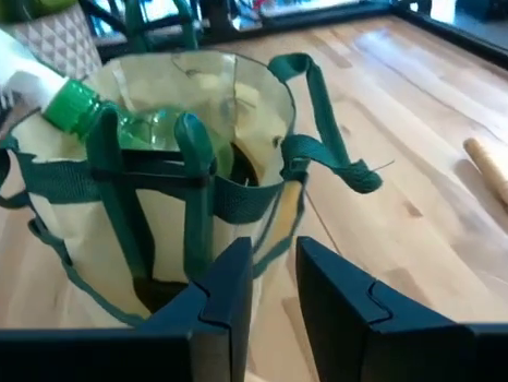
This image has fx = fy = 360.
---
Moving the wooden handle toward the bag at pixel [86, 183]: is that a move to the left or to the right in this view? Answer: Left.
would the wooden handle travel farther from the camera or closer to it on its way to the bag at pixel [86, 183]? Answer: Closer.
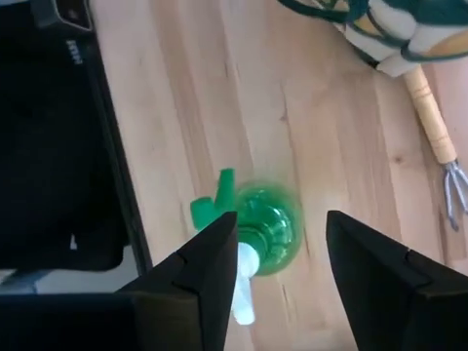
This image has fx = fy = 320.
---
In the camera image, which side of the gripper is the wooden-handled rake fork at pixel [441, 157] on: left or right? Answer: Right.
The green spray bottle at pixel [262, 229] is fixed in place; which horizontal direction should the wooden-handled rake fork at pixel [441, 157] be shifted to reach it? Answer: Left.
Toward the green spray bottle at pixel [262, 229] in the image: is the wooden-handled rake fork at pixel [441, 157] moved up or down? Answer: Down.
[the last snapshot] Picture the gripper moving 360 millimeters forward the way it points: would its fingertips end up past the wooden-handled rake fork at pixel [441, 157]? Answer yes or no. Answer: Yes.
